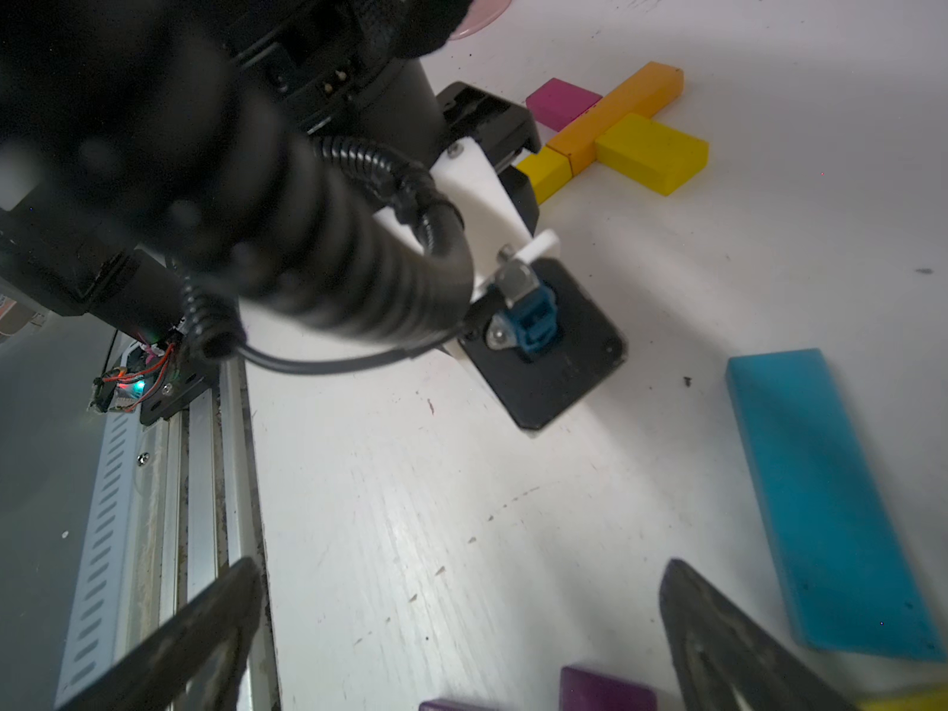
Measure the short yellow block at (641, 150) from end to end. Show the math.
Physical size ≈ 6.2 cm
Endpoints: (602, 135), (696, 172)
Size in pixels = √((696 - 602)² + (172 - 135)²) = 101 px
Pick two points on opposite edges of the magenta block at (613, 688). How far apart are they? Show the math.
Physical size ≈ 2.8 cm
Endpoints: (560, 688), (648, 688)
Size in pixels = 648 - 560 = 88 px
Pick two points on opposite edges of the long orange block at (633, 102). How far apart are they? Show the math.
Physical size ≈ 9.1 cm
Endpoints: (565, 155), (678, 68)
Size in pixels = √((678 - 565)² + (155 - 68)²) = 143 px
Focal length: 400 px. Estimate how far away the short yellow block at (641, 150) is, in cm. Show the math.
Depth = focal length × physical size / size in pixels = 400 × 6.2 / 101 = 24.6 cm
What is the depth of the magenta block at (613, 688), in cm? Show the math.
Depth = focal length × physical size / size in pixels = 400 × 2.8 / 88 = 12.7 cm
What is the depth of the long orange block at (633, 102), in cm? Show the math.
Depth = focal length × physical size / size in pixels = 400 × 9.1 / 143 = 25.5 cm
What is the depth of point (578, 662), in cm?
14.1
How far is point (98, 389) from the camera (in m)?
0.384
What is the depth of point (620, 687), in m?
0.131
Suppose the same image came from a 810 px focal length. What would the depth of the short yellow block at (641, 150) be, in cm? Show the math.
Depth = focal length × physical size / size in pixels = 810 × 6.2 / 101 = 49.7 cm
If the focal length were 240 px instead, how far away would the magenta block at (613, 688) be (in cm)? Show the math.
Depth = focal length × physical size / size in pixels = 240 × 2.8 / 88 = 7.6 cm
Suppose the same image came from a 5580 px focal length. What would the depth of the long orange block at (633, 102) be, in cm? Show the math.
Depth = focal length × physical size / size in pixels = 5580 × 9.1 / 143 = 355.1 cm
